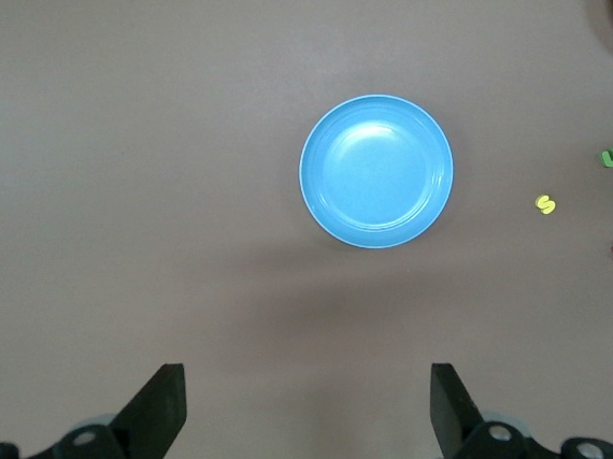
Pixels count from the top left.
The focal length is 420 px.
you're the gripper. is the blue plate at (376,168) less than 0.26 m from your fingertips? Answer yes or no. No
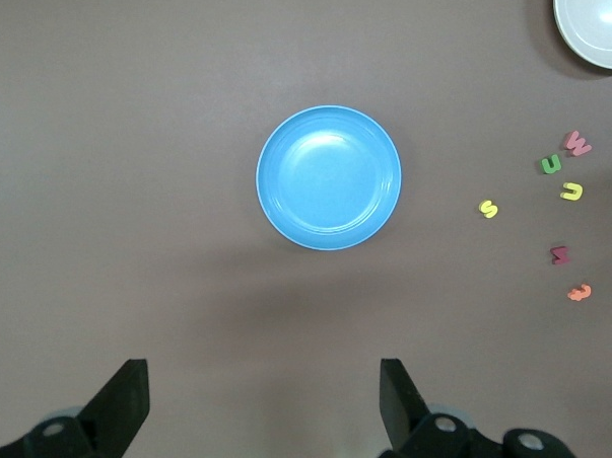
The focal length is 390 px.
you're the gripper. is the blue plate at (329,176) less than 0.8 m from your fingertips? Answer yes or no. Yes
